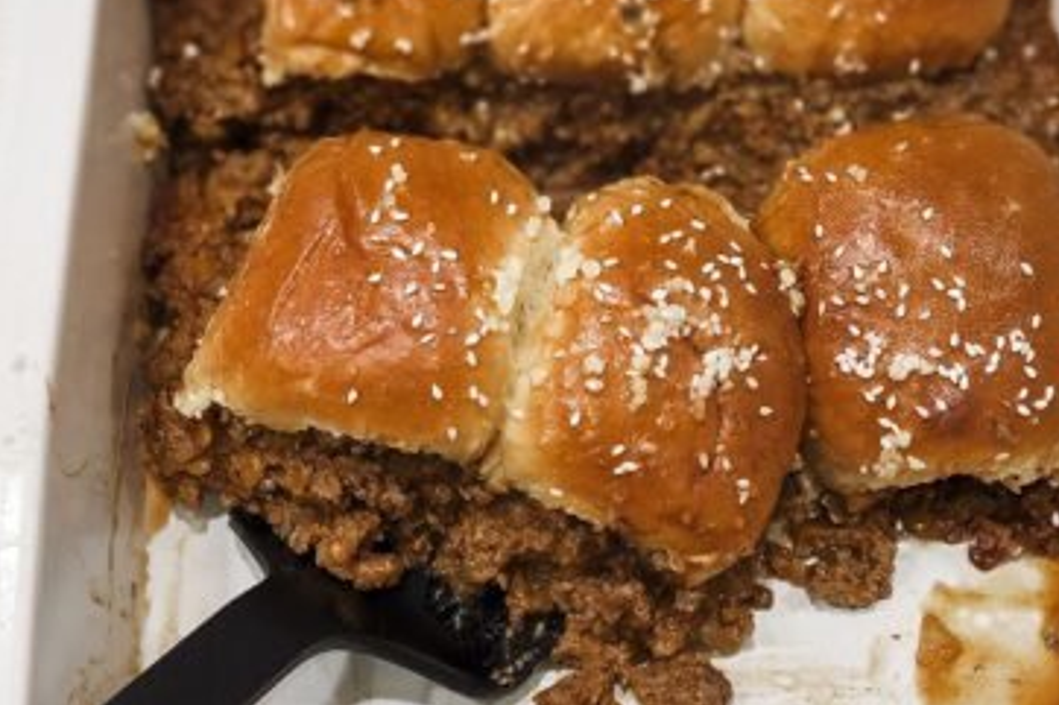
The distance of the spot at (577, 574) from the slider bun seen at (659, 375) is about 4 cm.
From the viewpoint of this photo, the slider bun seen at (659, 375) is 42 cm away.
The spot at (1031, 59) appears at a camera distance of 49 cm.
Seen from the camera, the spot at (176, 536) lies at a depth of 45 cm.
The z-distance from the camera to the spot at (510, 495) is 44 cm.
